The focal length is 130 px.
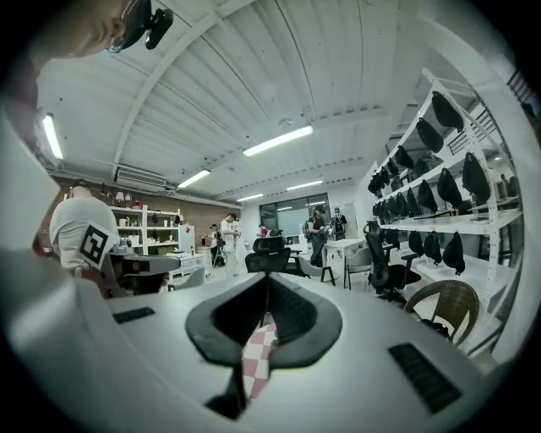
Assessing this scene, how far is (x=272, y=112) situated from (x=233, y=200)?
12.711 ft

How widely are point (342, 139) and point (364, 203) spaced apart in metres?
2.87

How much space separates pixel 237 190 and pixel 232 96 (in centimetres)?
364.2

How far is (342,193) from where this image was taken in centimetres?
438.8

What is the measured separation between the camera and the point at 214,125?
5.769 feet

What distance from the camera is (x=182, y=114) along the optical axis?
1.38 m

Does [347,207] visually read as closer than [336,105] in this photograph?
No

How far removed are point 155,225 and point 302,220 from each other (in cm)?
478.0

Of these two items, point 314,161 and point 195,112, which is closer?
point 195,112

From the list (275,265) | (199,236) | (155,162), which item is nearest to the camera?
(275,265)

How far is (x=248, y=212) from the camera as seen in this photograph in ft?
16.33

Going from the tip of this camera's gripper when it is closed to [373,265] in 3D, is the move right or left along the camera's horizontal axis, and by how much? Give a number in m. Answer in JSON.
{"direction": "right", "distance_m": 1.242}

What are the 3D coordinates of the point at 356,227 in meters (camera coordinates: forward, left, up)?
(4.155, -3.144, -0.573)

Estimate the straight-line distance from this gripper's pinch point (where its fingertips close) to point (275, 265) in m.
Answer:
1.31

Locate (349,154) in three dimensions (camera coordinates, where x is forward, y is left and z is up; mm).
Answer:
(2963, -2134, 1549)

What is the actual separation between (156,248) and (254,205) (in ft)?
11.43

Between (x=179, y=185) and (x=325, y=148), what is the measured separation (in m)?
3.79

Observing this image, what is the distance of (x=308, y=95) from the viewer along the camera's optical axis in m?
1.37

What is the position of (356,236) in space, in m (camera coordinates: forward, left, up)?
(4.111, -3.131, -0.912)

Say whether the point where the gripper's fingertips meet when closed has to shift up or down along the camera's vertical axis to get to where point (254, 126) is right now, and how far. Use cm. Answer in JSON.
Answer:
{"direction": "up", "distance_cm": 149.9}

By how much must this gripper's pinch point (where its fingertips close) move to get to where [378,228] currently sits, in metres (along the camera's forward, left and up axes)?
(1.040, -1.184, -0.136)

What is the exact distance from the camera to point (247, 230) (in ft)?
16.18

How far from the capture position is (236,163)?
119.35 inches

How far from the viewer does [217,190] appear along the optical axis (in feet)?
15.47

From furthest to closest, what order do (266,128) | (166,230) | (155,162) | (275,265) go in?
(166,230) > (155,162) > (266,128) > (275,265)

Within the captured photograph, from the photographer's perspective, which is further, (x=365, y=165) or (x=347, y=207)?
(x=347, y=207)

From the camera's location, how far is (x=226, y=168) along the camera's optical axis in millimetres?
3209
